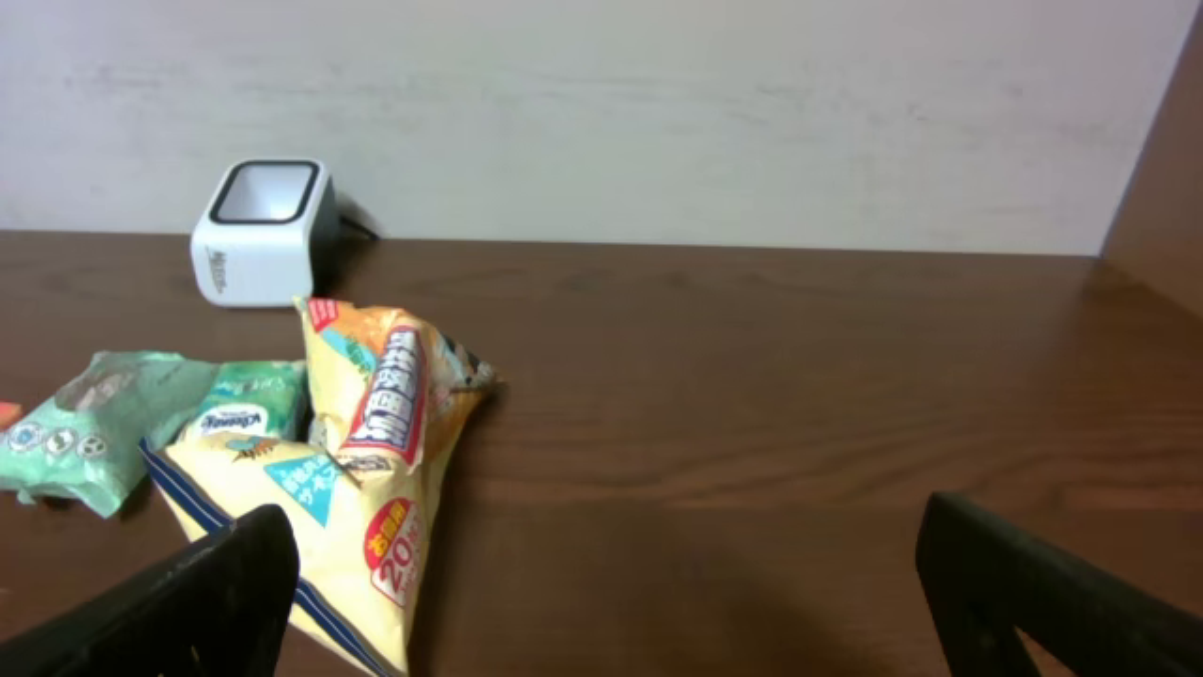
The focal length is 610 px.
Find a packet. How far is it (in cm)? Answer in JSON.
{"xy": [68, 450], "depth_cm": 28.9}
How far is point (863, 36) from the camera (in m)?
0.508
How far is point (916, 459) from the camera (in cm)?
34.7
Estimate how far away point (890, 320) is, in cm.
48.3
